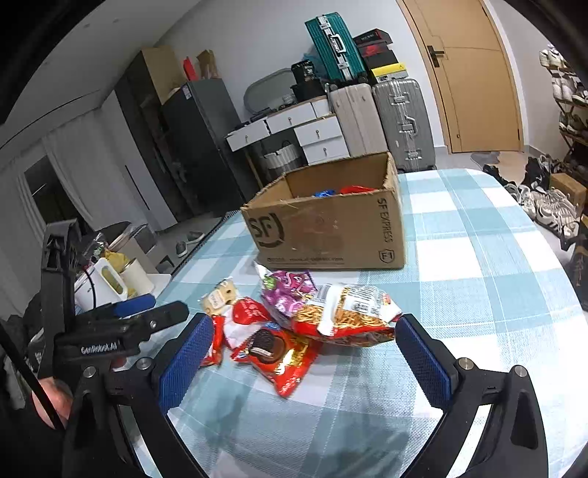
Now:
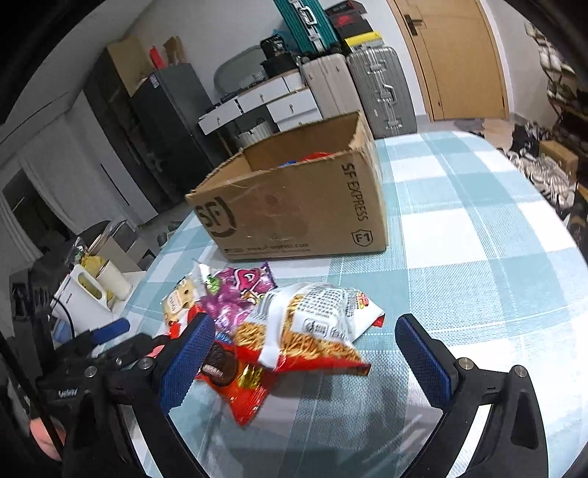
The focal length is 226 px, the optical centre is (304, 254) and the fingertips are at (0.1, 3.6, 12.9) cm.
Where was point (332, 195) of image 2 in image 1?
[368, 221]
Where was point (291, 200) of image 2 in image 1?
[335, 222]
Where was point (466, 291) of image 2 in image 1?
[464, 299]
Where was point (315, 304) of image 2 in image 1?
[359, 292]
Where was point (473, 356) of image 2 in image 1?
[472, 355]
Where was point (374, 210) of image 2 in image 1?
[397, 235]
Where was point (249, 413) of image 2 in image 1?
[291, 384]
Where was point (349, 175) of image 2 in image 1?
[382, 207]
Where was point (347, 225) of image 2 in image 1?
[376, 245]
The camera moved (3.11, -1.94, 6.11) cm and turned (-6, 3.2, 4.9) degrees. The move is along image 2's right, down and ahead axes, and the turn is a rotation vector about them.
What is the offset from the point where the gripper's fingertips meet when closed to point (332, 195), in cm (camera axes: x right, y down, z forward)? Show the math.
Match in image 1: (368, 221)
Lens distortion: too large to triangulate
Depth by eye ≈ 19.7 cm
Right of the camera = (x − centre x) × depth ÷ focal length = (332 − 304) × 19.7 ÷ 226 = 2.4 cm
Down from the camera = (y − centre y) × depth ÷ focal length = (195 − 254) × 19.7 ÷ 226 = -5.1 cm
From the fingertips = (right, down, depth) − fingertips = (2.4, -5.1, 19.7) − (0.1, 3.6, 12.9) = (2.3, -8.7, 6.8) cm
Between the fingers? no
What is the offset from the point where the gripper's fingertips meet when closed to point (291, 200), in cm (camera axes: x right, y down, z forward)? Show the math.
Match in image 1: (335, 222)
Lens distortion: small
Corrected for the turn = (335, 222) rotated by (6, -3.2, -4.9) degrees = (319, 196)
Parallax in x = 319 − 291 = 28 px
Pixels from centre = 319 − 304 = 15 px
Depth = (focal length × move right − pixels from centre × move ahead) ÷ parallax = (226 × 3.11 − 15 × 6.11) ÷ 28 = (702.86 − 91.65) ÷ 28 = 611.21 ÷ 28 = 21.8 cm
Right of the camera = (x − centre x) × depth ÷ focal length = (291 − 304) × 21.8 ÷ 226 = -1.3 cm
Down from the camera = (y − centre y) × depth ÷ focal length = (200 − 254) × 21.8 ÷ 226 = -5.2 cm
From the fingertips = (right, down, depth) − fingertips = (-1.3, -5.2, 21.8) − (0.1, 3.6, 12.9) = (-1.4, -8.8, 8.9) cm
Between the fingers? no
